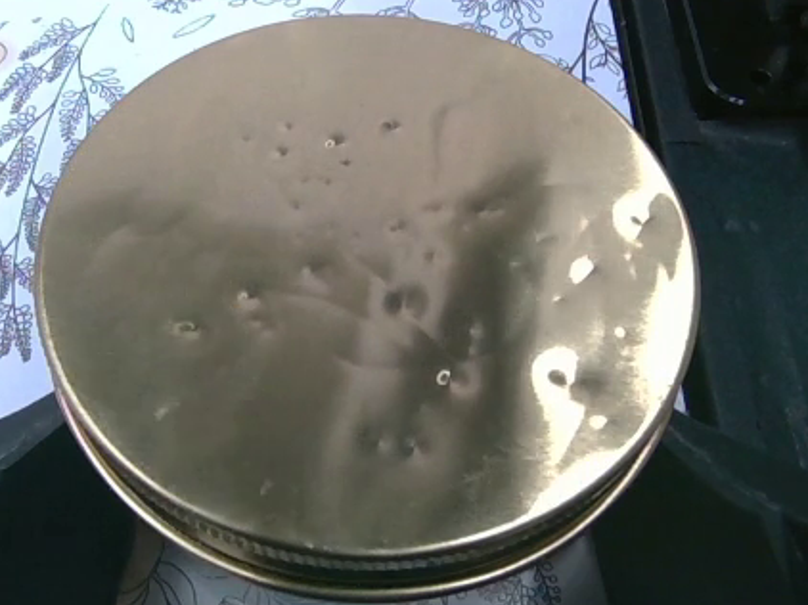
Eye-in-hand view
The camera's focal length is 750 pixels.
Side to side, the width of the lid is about 79 mm.
